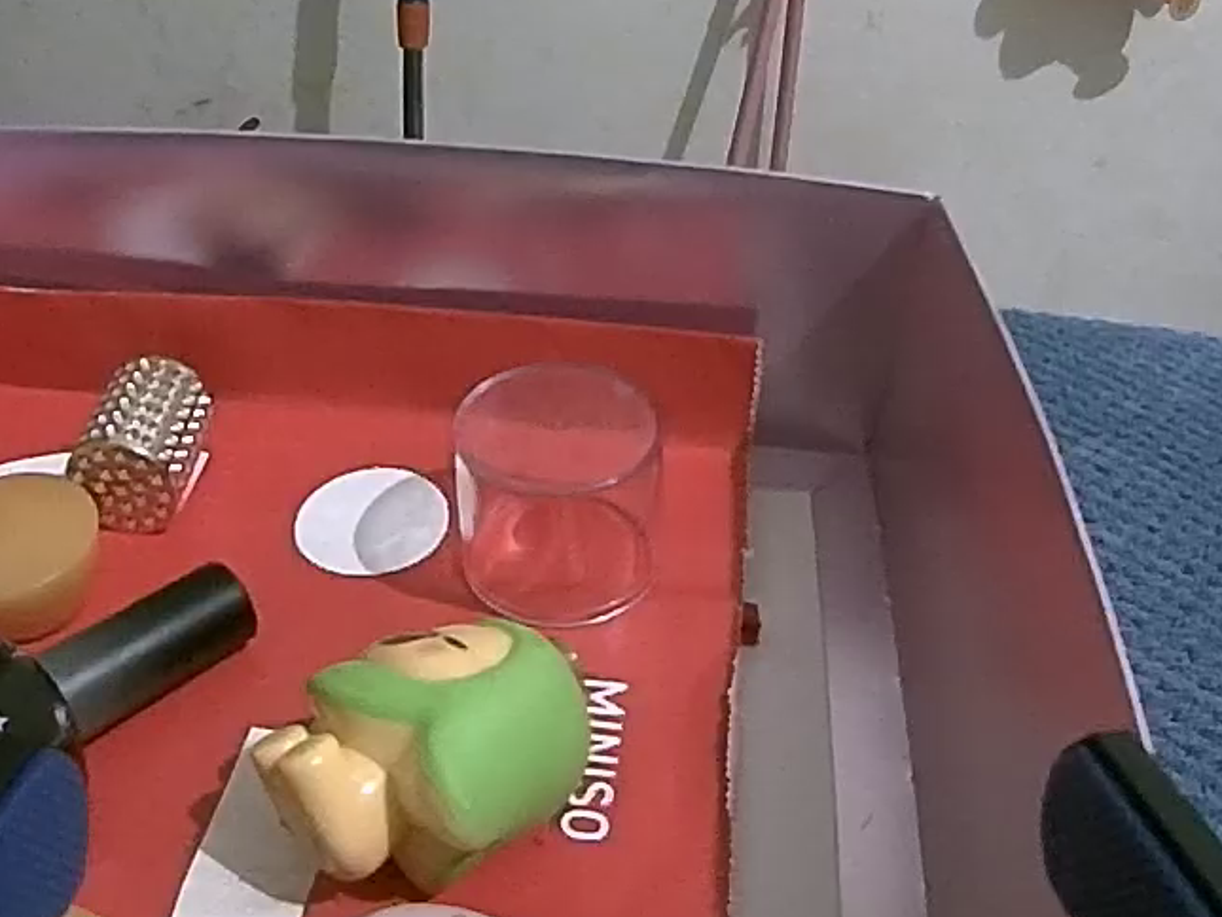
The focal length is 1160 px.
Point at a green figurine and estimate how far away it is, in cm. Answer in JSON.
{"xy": [446, 741], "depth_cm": 15.0}
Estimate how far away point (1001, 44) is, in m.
1.18
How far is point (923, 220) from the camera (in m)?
0.23
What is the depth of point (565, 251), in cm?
24.6
